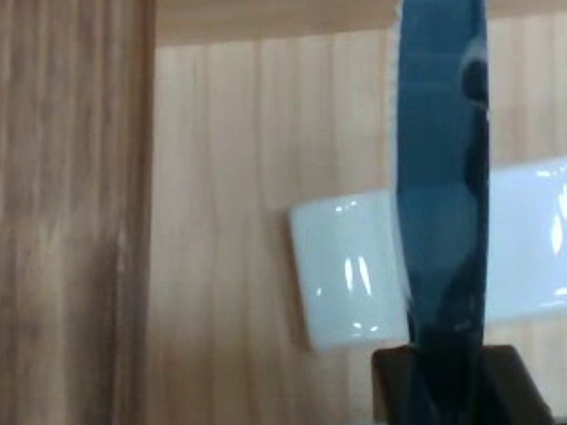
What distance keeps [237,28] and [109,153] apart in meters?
0.119

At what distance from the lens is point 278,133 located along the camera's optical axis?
1.152 feet

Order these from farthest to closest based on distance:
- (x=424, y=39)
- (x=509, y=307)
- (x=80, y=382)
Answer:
(x=509, y=307) > (x=80, y=382) > (x=424, y=39)

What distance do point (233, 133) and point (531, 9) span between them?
99 millimetres

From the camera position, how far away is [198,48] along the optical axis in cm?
36.1

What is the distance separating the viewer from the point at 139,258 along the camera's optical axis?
24.3 cm

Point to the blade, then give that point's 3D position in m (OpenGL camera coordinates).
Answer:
(444, 157), at (0.025, 0.009, -0.173)

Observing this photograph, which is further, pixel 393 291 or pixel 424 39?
pixel 393 291

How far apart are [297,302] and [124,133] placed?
112 millimetres

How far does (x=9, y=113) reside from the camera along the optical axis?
24.6 cm

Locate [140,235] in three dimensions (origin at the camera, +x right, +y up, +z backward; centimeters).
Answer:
(-3.2, -0.5, -24.6)

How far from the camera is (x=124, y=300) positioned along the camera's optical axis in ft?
0.766

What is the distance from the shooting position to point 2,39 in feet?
0.825

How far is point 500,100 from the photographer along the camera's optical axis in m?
0.341

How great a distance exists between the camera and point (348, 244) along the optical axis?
12.63 inches

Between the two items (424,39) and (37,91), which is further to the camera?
(37,91)

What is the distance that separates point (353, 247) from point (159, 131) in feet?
0.264

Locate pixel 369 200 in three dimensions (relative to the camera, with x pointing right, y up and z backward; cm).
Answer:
(2.5, 0.3, -32.2)
